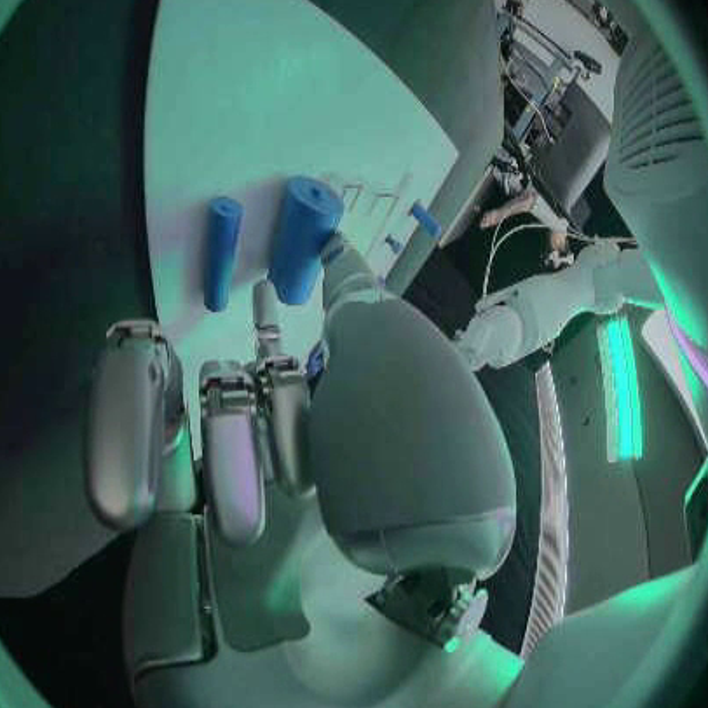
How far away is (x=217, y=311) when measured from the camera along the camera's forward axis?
0.114 metres

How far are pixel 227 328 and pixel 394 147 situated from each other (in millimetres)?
178

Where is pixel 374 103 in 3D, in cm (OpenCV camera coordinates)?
(1.7, -12.5, 11.5)

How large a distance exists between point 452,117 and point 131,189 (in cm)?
29.5

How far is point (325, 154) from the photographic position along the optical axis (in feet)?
0.388

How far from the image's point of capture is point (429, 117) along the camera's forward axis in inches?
6.74

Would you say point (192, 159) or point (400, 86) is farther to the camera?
point (400, 86)

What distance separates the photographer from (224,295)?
0.361ft

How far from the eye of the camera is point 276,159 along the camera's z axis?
9.6 centimetres

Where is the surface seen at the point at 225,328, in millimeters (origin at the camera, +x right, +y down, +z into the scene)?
(-92, -14, 153)

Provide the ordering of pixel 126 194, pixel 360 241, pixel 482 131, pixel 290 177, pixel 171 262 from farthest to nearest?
pixel 482 131
pixel 360 241
pixel 290 177
pixel 171 262
pixel 126 194

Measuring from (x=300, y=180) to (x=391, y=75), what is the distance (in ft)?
0.277

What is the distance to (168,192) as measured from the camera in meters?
0.064

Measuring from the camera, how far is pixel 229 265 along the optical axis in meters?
0.100

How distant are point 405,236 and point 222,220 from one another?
1.047 ft

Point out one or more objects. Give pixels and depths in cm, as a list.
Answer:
- thick blue cylinder (302,238): 11.5 cm
- thin blue cylinder (222,253): 9.2 cm

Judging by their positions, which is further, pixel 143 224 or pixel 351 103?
pixel 351 103

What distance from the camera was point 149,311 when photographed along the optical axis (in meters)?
0.091
